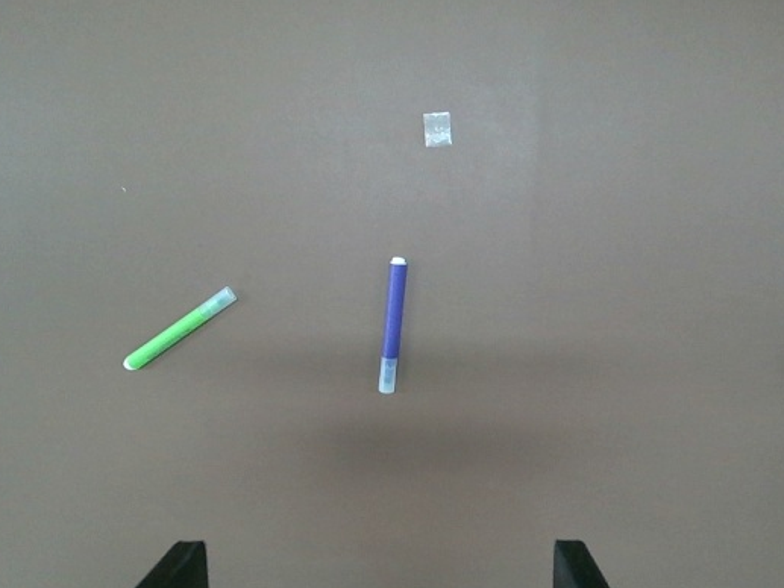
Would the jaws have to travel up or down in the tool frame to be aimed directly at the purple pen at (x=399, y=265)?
up
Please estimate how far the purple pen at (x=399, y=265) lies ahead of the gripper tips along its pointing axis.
401 mm
